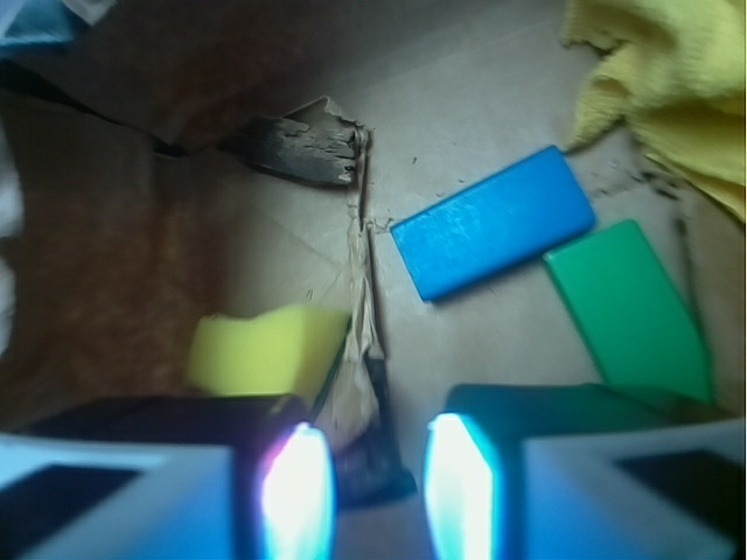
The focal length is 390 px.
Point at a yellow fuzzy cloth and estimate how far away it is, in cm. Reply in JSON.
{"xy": [670, 75], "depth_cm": 9.7}
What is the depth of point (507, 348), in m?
0.126
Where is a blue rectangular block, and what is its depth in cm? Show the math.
Pixel: (528, 209)
Opposite edges: (408, 269), (577, 184)
Apparent size = sqrt((577 - 408)^2 + (269 - 184)^2) = 189 px
True size ≈ 5.7 cm
Depth = focal length * true size / apparent size = 390 * 5.7 / 189 = 11.8 cm
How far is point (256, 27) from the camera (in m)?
0.145
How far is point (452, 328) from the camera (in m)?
0.133
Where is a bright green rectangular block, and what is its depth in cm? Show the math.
Pixel: (636, 326)
Opposite edges: (589, 347), (681, 301)
Apparent size = sqrt((681 - 589)^2 + (347 - 301)^2) = 103 px
True size ≈ 2.8 cm
Depth = focal length * true size / apparent size = 390 * 2.8 / 103 = 10.6 cm
